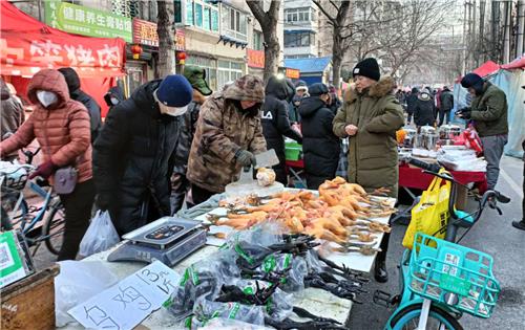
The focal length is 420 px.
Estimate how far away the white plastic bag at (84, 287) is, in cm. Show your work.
Edges: (63, 260), (63, 326)
Real size ≈ 27.8 cm
Apparent size = 326 - 260 = 66 px
Depth = focal length · real size / apparent size = 420 · 27.8 / 66 = 176.9 cm
